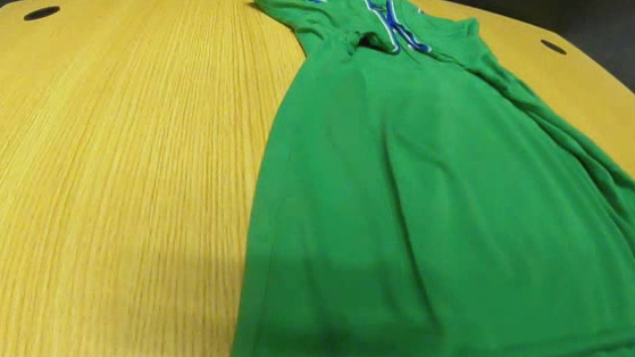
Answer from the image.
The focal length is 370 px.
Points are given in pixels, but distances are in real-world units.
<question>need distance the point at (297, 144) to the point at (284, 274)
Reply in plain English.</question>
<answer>They're about 8.6 cm apart.</answer>
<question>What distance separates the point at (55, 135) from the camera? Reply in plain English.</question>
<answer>About 18.5 cm.</answer>
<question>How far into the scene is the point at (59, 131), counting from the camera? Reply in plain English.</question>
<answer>Maybe 18.8 cm.</answer>
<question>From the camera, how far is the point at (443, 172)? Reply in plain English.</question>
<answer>Somewhere near 20.2 cm.</answer>
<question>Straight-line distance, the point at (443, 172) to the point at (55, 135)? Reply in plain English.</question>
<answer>It's about 23.8 cm.</answer>
